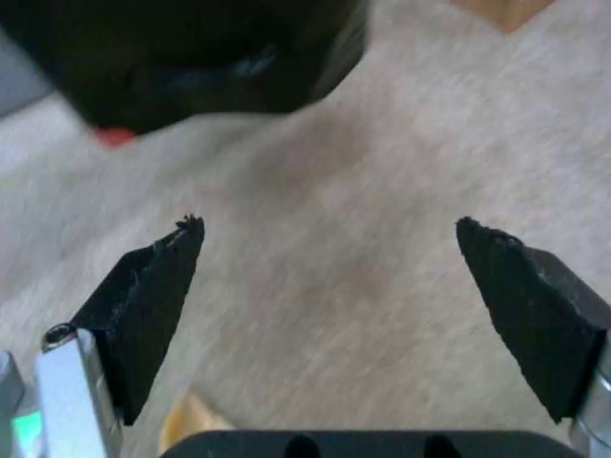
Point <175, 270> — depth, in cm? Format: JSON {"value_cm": 9.9}
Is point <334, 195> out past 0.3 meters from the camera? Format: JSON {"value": true}
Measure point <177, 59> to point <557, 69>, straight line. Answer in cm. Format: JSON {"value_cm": 56.7}
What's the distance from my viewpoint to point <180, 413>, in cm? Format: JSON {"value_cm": 26.8}
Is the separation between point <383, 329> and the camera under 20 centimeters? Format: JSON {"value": false}
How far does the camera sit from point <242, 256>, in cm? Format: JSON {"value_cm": 36.2}
